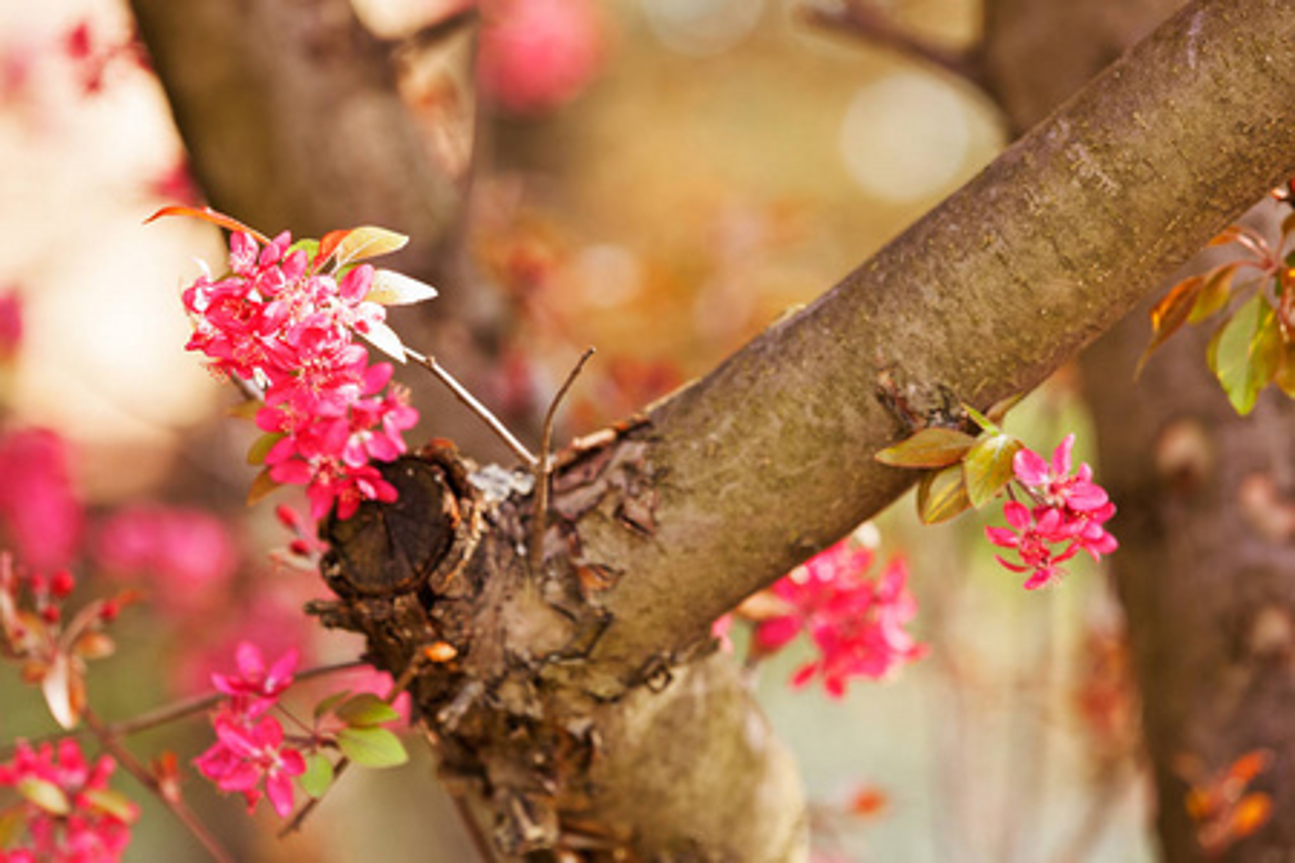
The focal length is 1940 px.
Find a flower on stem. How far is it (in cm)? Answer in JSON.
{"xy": [844, 617], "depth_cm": 96.1}
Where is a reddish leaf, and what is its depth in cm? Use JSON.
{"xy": [211, 220], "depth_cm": 72.2}
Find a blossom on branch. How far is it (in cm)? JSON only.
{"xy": [309, 361], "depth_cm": 72.6}
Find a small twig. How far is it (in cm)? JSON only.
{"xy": [548, 467], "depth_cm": 81.6}
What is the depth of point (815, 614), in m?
0.96
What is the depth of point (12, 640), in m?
0.91
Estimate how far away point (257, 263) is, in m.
0.74
